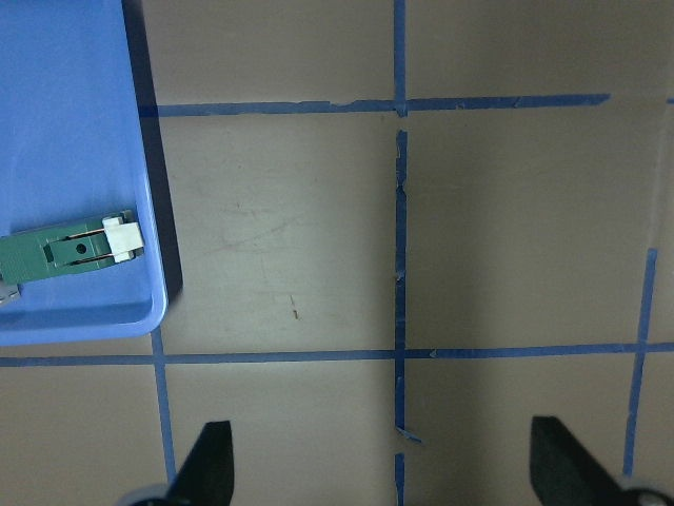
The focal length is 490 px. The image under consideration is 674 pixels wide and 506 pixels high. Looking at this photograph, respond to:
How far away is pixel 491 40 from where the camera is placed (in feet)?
1.377

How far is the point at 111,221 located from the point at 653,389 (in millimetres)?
547

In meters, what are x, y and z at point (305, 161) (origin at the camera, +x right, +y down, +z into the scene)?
(-0.033, -0.082, 0.443)

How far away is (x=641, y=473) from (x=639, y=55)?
0.424m

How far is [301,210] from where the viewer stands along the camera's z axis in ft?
1.487

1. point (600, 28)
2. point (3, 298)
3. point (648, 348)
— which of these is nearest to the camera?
point (600, 28)

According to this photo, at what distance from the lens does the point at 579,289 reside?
471 millimetres

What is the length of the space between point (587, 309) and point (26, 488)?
2.014ft

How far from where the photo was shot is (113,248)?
418 millimetres

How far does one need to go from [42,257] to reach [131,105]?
15.4 centimetres

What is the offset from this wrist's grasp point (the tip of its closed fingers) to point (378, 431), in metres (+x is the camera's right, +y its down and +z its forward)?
(0.026, 0.128, 0.345)

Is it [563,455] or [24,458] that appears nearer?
[563,455]

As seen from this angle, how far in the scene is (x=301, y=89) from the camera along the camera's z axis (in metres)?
0.429

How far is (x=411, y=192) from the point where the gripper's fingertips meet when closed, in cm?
31.5

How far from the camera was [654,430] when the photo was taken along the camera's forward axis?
1.659ft

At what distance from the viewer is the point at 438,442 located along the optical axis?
0.508 metres

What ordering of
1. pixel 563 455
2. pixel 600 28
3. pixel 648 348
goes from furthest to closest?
pixel 648 348 → pixel 600 28 → pixel 563 455

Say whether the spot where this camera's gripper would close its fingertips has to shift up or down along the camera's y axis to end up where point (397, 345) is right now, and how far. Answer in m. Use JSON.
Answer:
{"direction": "down", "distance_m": 0.034}

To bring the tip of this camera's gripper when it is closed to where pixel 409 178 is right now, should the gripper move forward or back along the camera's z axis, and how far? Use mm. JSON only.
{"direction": "forward", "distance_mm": 286}

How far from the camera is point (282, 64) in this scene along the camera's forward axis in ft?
1.392

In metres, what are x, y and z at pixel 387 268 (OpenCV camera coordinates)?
(0.043, 0.015, 0.466)

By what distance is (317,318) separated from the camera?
0.478 metres

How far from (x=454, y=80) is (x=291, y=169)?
16.4 centimetres

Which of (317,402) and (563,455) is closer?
(563,455)

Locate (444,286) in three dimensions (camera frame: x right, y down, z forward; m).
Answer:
(0.100, 0.033, 0.470)

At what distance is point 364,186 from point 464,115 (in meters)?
0.108
